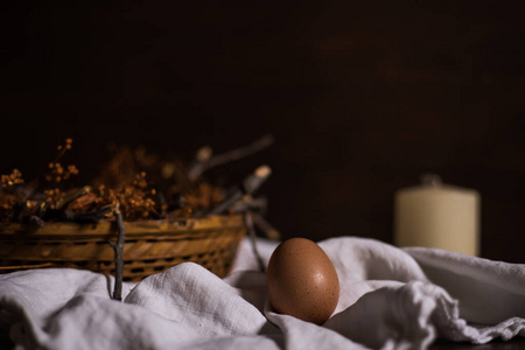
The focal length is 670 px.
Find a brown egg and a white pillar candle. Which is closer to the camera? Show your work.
Brown egg: pixel (302, 281), depth ~ 39.6 cm
White pillar candle: pixel (438, 217), depth ~ 63.1 cm
Compare the depths: 39.6 < 63.1
Closer to the camera: brown egg
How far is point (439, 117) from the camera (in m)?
0.782
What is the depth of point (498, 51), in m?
0.765
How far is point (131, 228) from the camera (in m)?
0.413
